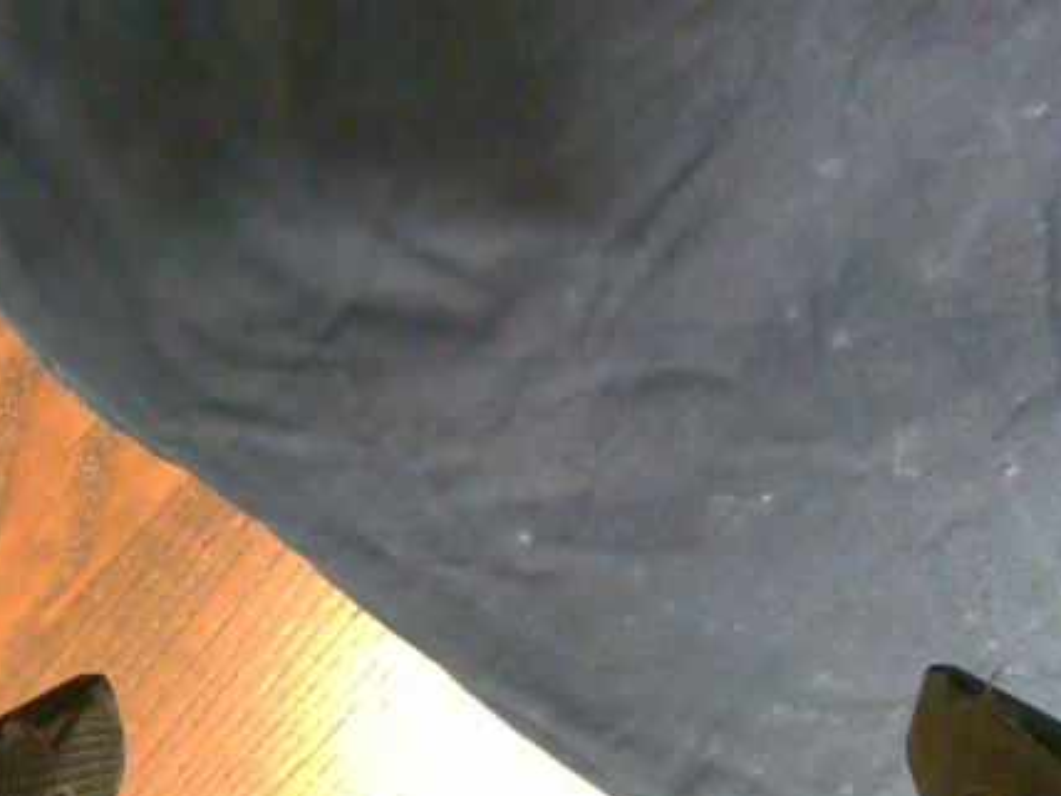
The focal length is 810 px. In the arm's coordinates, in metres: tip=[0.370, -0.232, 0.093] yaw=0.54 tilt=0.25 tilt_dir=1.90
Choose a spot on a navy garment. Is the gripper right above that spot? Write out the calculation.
Navy garment: pixel (722, 331)
Spot straight below the gripper: (488, 516)
Gap right in the picture ≈ 0.053 m
Gap up in the picture ≈ 0.043 m
Picture right, in the arm's axes = (cos(yaw), sin(yaw)) = (cos(0.54), sin(0.54)) = (0.858, 0.514)
Picture up, in the arm's axes = (-sin(yaw), cos(yaw)) = (-0.514, 0.858)
Move = gap right · picture right + gap up · picture up = 0.053 · (0.858, 0.514) + 0.043 · (-0.514, 0.858) = (0.023, 0.064) m
New position = tip + move = (0.370, -0.232) + (0.023, 0.064) = (0.393, -0.168) m
Distance to move = √(0.023² + 0.064²) = 0.068 m
Lined up (within 0.02 m)? 0.068 ≥ 0.02, so no
